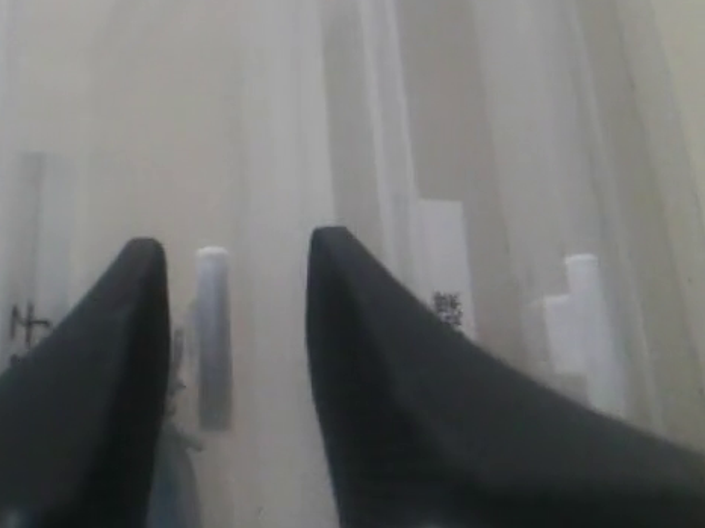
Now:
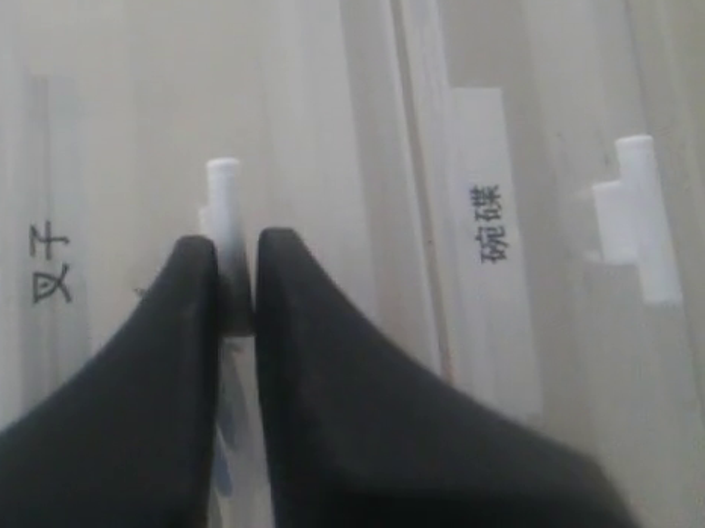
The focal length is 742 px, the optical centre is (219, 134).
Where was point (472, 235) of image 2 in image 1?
hidden
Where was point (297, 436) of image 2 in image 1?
on the gripper
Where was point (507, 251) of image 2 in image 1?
hidden
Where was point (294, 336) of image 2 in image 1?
on the gripper
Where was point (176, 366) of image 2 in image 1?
on the gripper
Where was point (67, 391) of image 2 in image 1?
on the gripper
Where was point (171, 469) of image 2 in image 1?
on the gripper
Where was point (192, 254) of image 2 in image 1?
on the gripper
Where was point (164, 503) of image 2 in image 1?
on the gripper
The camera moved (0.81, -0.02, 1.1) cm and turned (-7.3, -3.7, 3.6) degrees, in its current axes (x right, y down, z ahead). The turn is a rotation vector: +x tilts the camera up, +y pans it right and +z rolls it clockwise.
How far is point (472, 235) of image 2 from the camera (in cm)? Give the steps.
Match in image 1: hidden, so can't triangulate
Depth ≈ 16.3 cm
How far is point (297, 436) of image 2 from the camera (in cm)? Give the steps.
Match in image 1: it moves with the camera, so can't triangulate
Depth ≈ 6.3 cm
